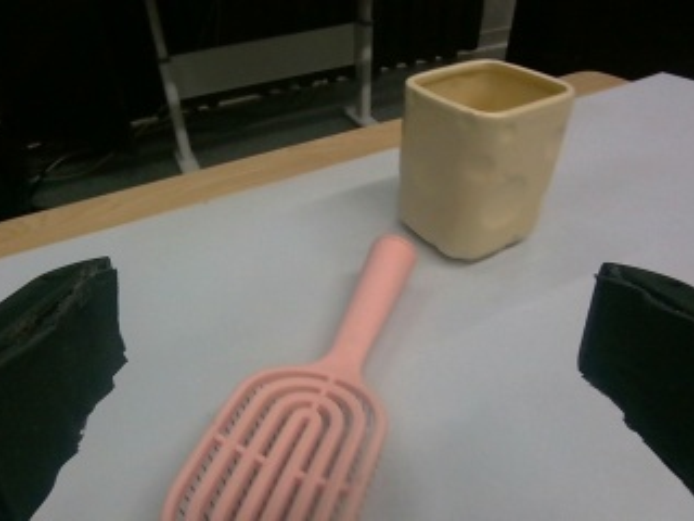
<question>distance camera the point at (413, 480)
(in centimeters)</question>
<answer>21.9 centimeters.</answer>
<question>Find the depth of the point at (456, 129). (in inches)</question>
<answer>11.1 inches.</answer>
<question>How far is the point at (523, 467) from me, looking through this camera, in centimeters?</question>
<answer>22.6 centimeters.</answer>
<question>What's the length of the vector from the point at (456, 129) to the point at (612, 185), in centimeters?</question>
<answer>21.3 centimeters.</answer>
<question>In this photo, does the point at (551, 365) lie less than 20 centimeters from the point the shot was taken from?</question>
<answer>No.</answer>
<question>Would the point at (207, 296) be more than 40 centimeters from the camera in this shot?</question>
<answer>No.</answer>
